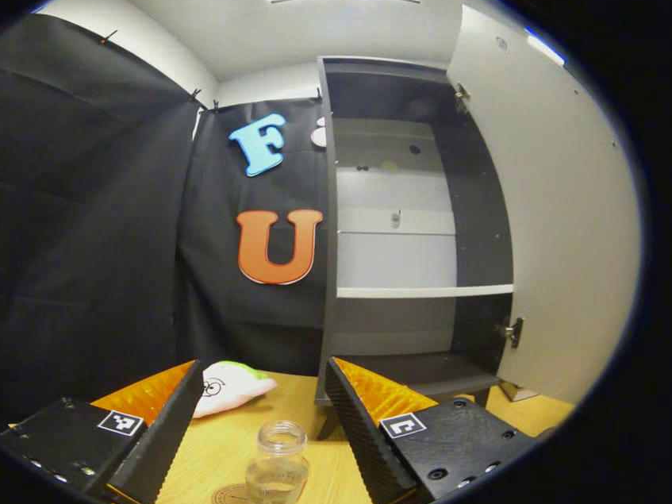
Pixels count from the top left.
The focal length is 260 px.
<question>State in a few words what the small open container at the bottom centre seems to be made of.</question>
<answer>Clear glass or plastic</answer>
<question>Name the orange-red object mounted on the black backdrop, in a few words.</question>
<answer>A letter U</answer>
<question>distance camera the white plush toy at (232, 379)
A rough figure will do.</question>
<answer>47 cm</answer>
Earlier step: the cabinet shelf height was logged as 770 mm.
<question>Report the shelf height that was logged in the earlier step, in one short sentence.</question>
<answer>The logged shelf height was 770 mm.</answer>
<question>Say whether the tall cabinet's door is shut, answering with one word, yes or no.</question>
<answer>No</answer>
